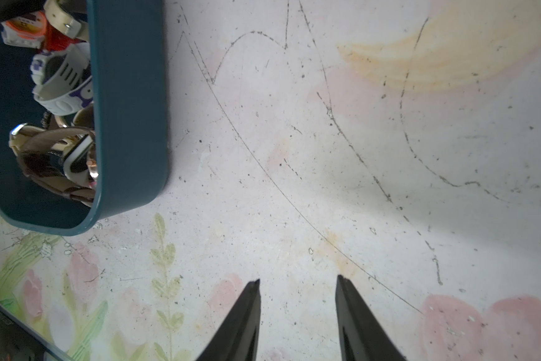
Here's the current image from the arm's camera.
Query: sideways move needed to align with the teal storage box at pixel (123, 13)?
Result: 5.1 inches left or so.
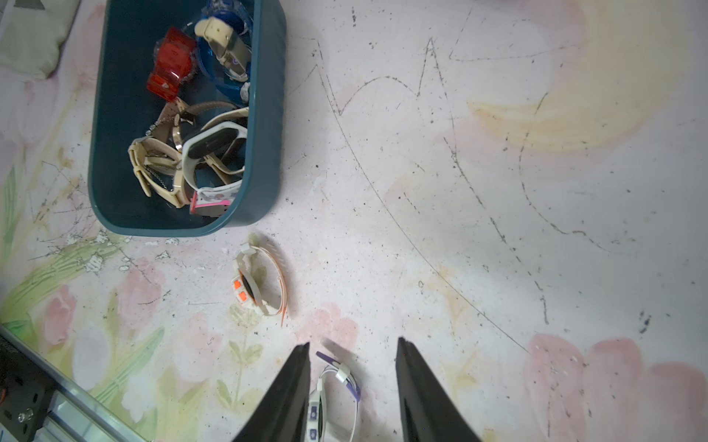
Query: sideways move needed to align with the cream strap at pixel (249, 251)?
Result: 3.7 inches left or so.
